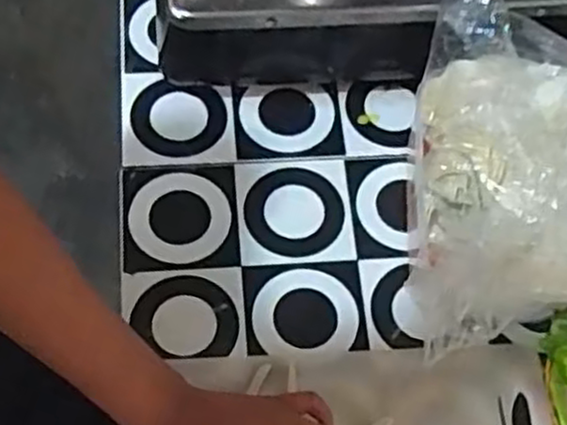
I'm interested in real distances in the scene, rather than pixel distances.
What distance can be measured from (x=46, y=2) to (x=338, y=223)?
130.2 centimetres

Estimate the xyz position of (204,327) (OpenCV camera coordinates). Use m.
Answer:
(-0.065, 0.094, 0.599)

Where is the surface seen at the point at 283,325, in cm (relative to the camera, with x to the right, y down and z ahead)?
(0.0, 9.4, 60.6)

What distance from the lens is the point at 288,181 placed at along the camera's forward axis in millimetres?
667

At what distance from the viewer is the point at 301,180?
0.670 metres

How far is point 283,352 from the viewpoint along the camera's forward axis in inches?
23.31

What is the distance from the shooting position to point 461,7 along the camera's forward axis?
0.569 meters

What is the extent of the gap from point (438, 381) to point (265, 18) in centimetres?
31.7

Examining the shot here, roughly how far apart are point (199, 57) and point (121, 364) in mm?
336

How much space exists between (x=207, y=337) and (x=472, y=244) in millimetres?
220

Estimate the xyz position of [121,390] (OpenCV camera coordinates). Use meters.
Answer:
(-0.103, 0.113, 0.463)

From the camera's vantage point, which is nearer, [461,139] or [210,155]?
[461,139]

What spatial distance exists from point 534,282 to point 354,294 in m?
0.154

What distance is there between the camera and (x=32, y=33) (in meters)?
1.709

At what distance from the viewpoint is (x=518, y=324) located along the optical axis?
613 millimetres

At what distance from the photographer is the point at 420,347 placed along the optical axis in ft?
1.953

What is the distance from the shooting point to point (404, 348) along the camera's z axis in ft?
1.959

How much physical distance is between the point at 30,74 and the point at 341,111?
119.3 cm

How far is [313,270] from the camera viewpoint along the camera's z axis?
2.062 ft
